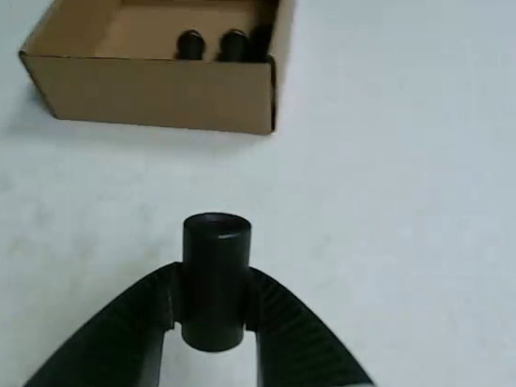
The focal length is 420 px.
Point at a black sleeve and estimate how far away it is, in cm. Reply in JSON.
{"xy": [217, 244], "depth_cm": 11.5}
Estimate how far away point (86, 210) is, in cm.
23.8
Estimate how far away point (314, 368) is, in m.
0.087
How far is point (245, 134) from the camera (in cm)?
26.3
